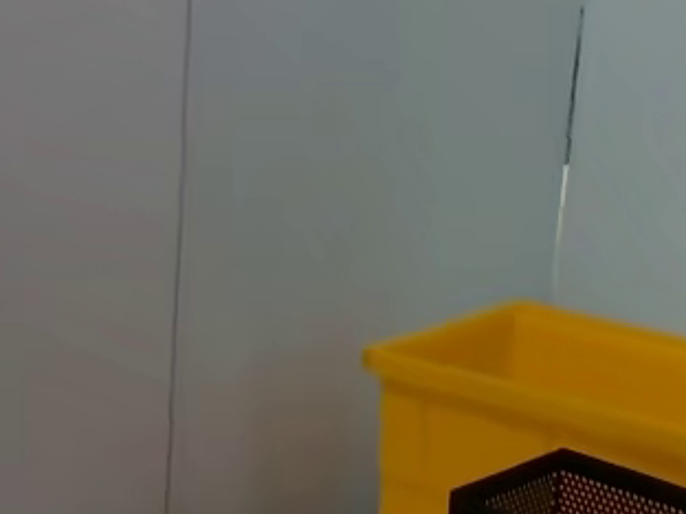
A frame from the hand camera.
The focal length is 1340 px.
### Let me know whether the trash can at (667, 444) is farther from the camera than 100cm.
No

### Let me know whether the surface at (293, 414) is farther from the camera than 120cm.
No

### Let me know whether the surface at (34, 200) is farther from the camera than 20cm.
Yes

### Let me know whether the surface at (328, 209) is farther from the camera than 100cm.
No

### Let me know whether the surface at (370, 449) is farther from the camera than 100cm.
No

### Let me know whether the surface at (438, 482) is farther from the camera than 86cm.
No

